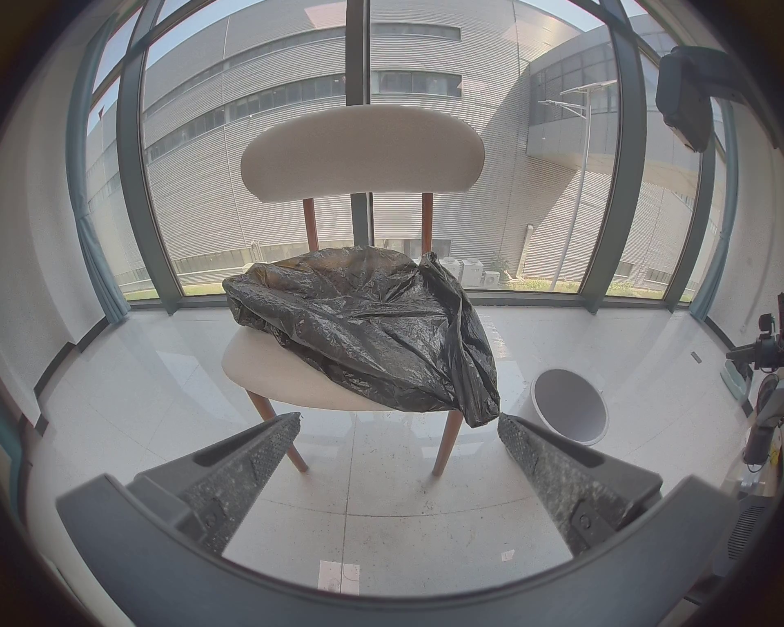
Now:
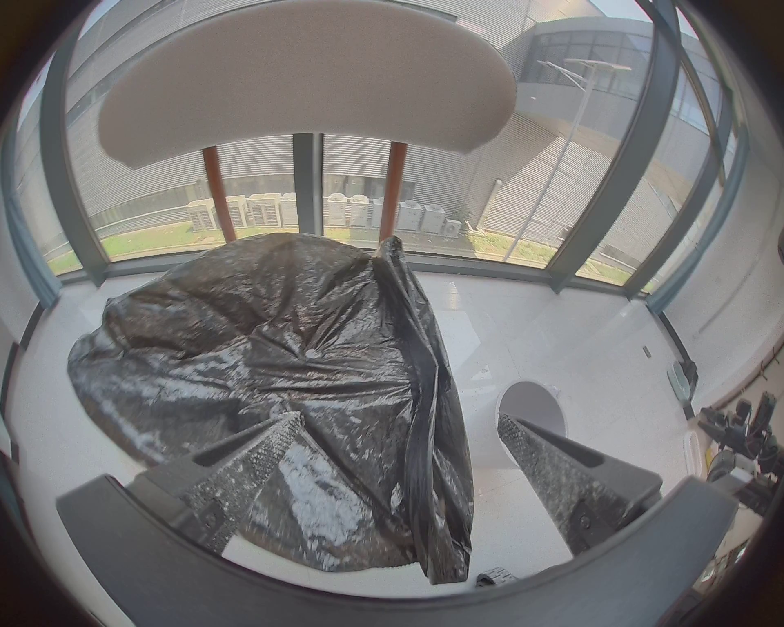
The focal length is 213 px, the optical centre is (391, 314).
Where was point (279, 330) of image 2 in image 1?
[364, 292]
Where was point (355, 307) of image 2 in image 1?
[410, 285]
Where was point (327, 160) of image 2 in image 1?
[376, 223]
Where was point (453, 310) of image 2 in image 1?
[491, 334]
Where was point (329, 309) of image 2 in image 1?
[393, 283]
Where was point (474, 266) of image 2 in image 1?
[508, 296]
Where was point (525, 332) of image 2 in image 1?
[564, 349]
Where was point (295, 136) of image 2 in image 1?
[353, 197]
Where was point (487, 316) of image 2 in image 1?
[524, 338]
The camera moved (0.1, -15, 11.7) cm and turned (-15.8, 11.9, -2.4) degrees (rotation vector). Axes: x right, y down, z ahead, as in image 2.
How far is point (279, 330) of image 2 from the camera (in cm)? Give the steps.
Match in image 1: (364, 292)
Lens distortion: too large to triangulate
Depth ≈ 19.7 cm
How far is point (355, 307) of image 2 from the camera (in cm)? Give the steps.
Match in image 1: (410, 285)
Lens distortion: small
With the camera's turn undone = (410, 285) rotated by (15.8, -11.9, 2.4) degrees = (368, 221)
Shift in y = 221 - 307 = -86 px
Pixels from centre = 221 - 314 = -93 px
Depth = (focal length × move down - pixels from centre × move ahead) / shift = (213 × (-15) - (-93) × 11.7) / (-86) = (-3195 - (-1088.1)) / (-86) = -2106.9 / (-86) = 24.5 cm
